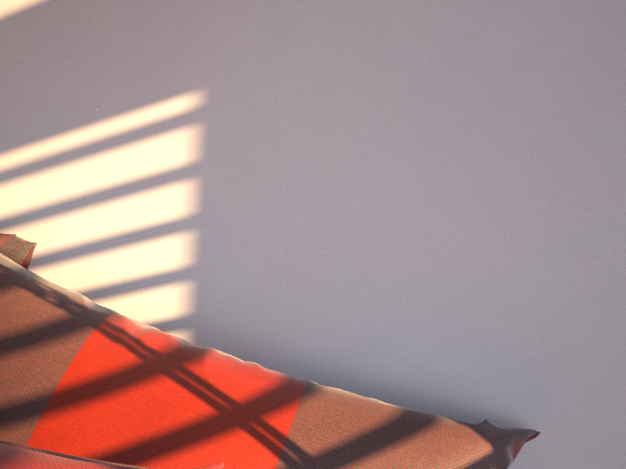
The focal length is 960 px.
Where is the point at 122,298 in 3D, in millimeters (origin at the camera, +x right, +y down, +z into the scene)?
(-270, 90, 1338)

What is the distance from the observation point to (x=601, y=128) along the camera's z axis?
1089 millimetres

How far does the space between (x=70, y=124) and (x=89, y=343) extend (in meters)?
0.38

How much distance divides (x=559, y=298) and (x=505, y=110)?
0.74ft

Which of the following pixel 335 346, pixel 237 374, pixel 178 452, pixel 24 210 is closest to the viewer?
pixel 178 452

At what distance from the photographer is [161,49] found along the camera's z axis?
1249 millimetres

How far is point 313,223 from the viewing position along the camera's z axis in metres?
1.22

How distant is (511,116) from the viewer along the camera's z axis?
44.0 inches

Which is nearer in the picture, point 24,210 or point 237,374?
point 237,374

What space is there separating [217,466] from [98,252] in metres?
0.61

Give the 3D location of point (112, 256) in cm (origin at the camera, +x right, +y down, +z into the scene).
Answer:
(-28, 3, 133)

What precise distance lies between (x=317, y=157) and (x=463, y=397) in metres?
0.35

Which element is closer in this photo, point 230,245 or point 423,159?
point 423,159

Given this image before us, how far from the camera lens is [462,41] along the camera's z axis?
112 centimetres

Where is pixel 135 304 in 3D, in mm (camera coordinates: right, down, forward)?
(-251, 99, 1333)

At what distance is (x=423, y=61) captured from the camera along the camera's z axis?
1.14 m

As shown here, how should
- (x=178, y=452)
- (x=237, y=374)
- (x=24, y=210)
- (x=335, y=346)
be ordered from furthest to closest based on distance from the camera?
(x=24, y=210), (x=335, y=346), (x=237, y=374), (x=178, y=452)

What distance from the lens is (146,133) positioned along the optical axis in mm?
1279

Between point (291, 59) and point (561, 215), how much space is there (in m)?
0.37

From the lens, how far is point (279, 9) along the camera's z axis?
119 centimetres

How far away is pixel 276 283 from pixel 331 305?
0.26ft

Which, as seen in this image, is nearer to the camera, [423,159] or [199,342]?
[423,159]

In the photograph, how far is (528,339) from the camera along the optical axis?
3.79ft
